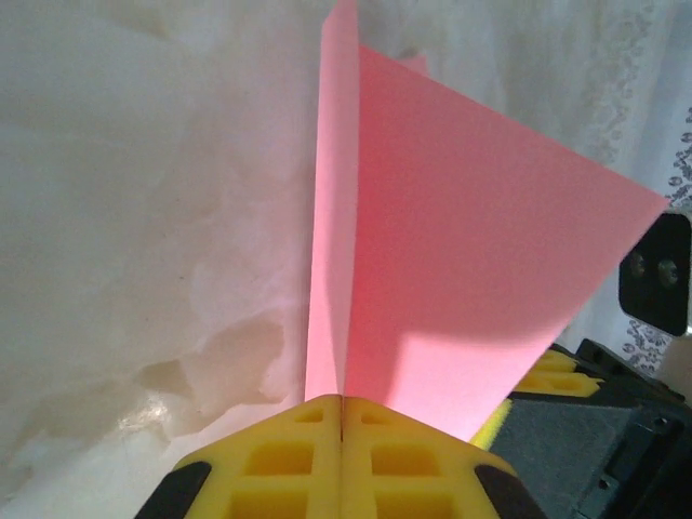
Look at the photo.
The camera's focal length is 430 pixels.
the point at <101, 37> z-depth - 69 millimetres
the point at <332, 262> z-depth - 110 millimetres
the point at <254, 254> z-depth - 104 millimetres
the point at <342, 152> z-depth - 105 millimetres
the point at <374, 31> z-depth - 119 millimetres
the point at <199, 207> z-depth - 90 millimetres
